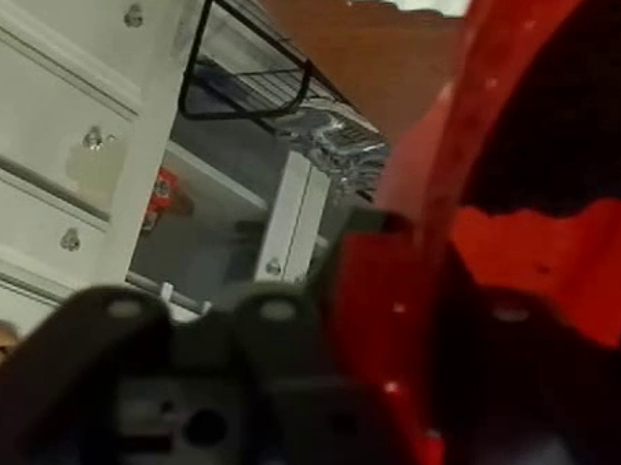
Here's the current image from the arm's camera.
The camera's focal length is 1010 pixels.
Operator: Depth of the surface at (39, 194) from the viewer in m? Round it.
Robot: 1.9 metres
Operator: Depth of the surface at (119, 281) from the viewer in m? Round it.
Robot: 2.1 metres
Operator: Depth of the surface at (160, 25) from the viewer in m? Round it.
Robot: 2.1 metres
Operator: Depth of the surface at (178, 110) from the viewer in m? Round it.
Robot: 2.2 metres
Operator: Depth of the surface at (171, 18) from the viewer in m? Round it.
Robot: 2.1 metres
